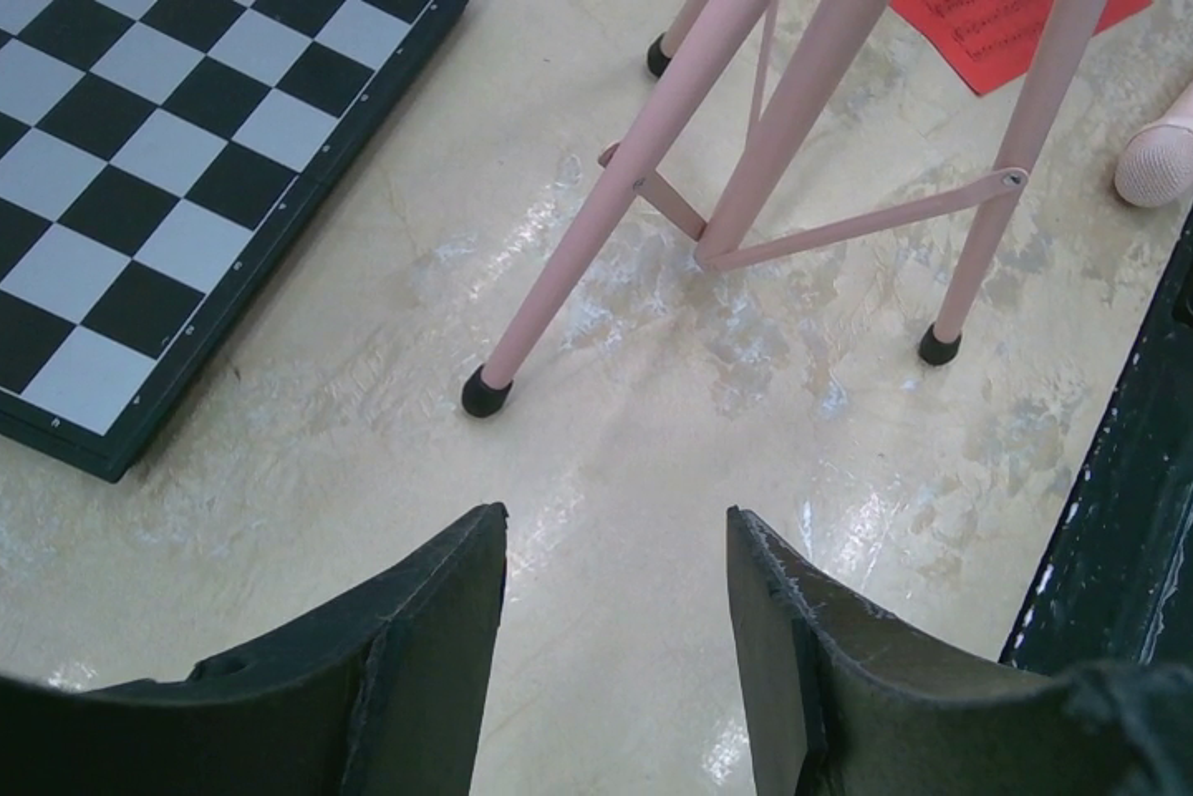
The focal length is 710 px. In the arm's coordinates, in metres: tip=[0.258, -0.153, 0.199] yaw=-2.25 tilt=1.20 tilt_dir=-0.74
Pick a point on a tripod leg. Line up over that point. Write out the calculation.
Tripod leg: at (946, 332)
Spot straight below the gripper: (561, 598)
Offset right in the image: about 0.191 m
Offset up in the image: about 0.133 m
Image right, in the arm's axes = (cos(yaw), sin(yaw)) = (cos(-2.25), sin(-2.25)) = (-0.628, -0.778)
Image up, in the arm's axes = (-sin(yaw), cos(yaw)) = (0.778, -0.628)
Move = offset right * image right + offset up * image up = 0.191 * (-0.628, -0.778) + 0.133 * (0.778, -0.628) = (-0.016, -0.232) m
Goal = tip + move = (0.258, -0.153) + (-0.016, -0.232) = (0.242, -0.385) m
Length of the move = sqrt((-0.016)^2 + (-0.232)^2) = 0.233 m
Already lined up (within 0.02 m)? 0.233 >= 0.02, so no
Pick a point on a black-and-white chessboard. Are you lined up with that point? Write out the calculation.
Black-and-white chessboard: at (156, 123)
Spot straight below the gripper: (561, 598)
Offset right in the image: about -0.201 m
Offset up in the image: about 0.207 m
Image right, in the arm's axes = (cos(yaw), sin(yaw)) = (cos(-2.25), sin(-2.25)) = (-0.628, -0.778)
Image up, in the arm's axes = (-sin(yaw), cos(yaw)) = (0.778, -0.628)
Move = offset right * image right + offset up * image up = -0.201 * (-0.628, -0.778) + 0.207 * (0.778, -0.628) = (0.287, 0.026) m
Goal = tip + move = (0.258, -0.153) + (0.287, 0.026) = (0.545, -0.127) m
Length of the move = sqrt(0.287^2 + 0.026^2) = 0.288 m
Lined up (within 0.02 m)? 0.288 >= 0.02, so no
